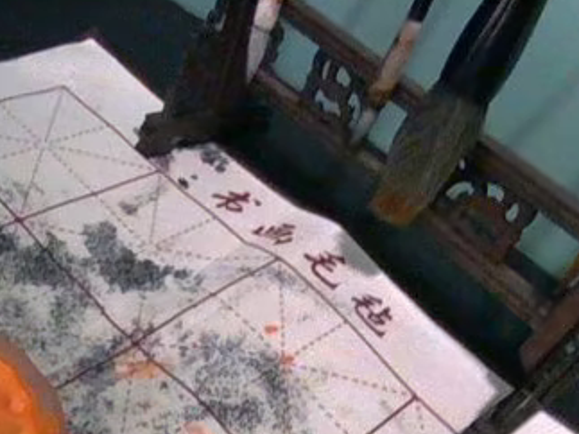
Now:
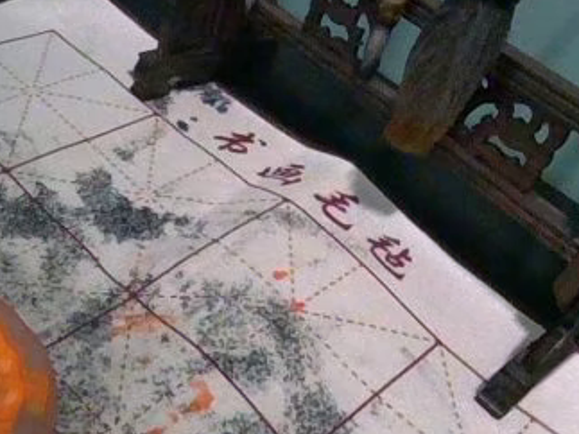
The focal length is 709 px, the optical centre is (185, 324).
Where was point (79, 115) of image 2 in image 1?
[87, 170]
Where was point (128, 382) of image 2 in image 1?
[129, 425]
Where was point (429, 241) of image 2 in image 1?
[408, 301]
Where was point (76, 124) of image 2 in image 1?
[84, 178]
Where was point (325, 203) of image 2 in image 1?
[314, 262]
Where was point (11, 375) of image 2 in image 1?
[24, 415]
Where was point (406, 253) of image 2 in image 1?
[386, 312]
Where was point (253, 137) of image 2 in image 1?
[248, 196]
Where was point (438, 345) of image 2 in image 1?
[414, 399]
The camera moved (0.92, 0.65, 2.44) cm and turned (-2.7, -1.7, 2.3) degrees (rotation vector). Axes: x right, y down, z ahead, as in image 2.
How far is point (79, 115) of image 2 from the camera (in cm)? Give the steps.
Same point in image 1: (87, 170)
Lens distortion: small
Corrected for the turn = (87, 170) rotated by (2.7, 1.7, -2.3) degrees = (101, 139)
Shift in y = 139 - 115 = 24 px
Pixels from centre = 139 - 324 = -185 px
Depth = (focal length * move down - pixels from centre * move ahead) / shift = (709 * 0.65 - (-185) * 2.44) / 24 = (460.85 - (-451.4)) / 24 = 912.25 / 24 = 38.0 cm
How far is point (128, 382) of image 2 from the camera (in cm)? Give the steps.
Same point in image 1: (129, 425)
Lens distortion: small
Corrected for the turn = (129, 425) rotated by (2.7, 1.7, -2.3) degrees = (154, 393)
Shift in x = 154 - 128 = 26 px
Pixels from centre = 154 - 185 = -31 px
Depth = (focal length * move right - pixels from centre * move ahead) / shift = (709 * 0.92 - (-31) * 2.44) / 26 = (652.28 - (-75.64)) / 26 = 727.92 / 26 = 28.0 cm
